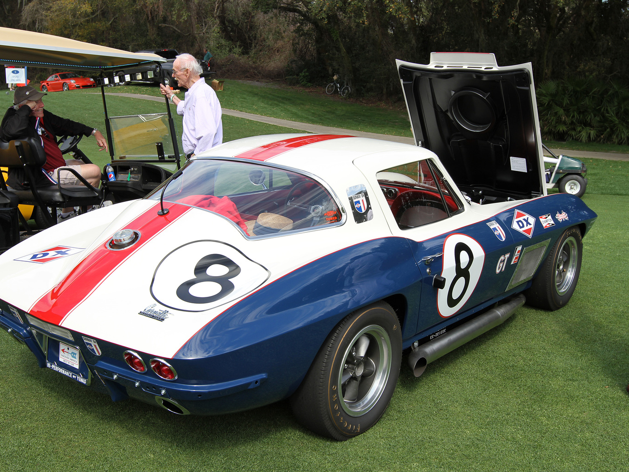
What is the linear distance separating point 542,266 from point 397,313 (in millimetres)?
1857

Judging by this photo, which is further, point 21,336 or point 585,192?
point 585,192

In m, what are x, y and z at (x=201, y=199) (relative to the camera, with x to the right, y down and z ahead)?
(-0.67, -0.22, 3.22)

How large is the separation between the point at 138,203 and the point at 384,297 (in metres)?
1.70

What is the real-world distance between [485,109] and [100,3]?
33.7 meters

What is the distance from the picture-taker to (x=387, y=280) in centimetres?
292

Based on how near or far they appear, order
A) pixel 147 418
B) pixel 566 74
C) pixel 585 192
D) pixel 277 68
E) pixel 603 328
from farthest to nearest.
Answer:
pixel 277 68, pixel 566 74, pixel 585 192, pixel 603 328, pixel 147 418

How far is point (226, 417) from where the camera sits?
10.2 feet

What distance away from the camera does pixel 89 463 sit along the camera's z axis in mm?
2655

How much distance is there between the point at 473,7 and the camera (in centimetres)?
2214

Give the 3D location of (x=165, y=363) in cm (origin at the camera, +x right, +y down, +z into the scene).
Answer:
(-63, 54, 228)

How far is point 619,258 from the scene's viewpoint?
6.34m

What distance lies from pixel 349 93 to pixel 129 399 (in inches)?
1112

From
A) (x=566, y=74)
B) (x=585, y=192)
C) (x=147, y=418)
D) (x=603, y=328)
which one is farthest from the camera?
(x=566, y=74)

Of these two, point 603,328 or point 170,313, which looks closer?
point 170,313

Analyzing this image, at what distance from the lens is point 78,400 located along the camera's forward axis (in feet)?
10.6

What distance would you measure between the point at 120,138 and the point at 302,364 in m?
5.19

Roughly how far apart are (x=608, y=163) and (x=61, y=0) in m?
29.9

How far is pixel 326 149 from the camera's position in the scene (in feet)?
11.5

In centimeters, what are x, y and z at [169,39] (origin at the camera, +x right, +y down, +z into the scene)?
(-911, -1234, 3389)

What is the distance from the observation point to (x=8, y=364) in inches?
143

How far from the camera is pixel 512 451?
2884 millimetres
